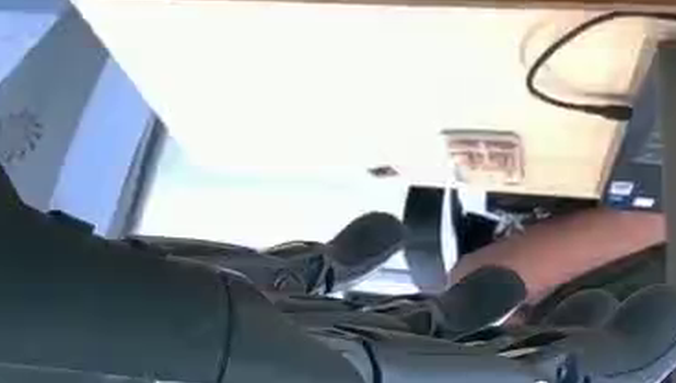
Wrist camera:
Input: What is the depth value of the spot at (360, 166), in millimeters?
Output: Approximately 691 mm.
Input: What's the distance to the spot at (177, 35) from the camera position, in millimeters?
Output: About 538 mm from the camera.
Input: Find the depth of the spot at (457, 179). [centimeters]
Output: 67.7 cm, roughly.
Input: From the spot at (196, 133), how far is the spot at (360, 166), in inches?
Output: Estimated: 5.4 in.
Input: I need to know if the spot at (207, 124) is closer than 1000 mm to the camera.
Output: Yes.
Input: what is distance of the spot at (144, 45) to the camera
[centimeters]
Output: Estimated at 55.9 cm.
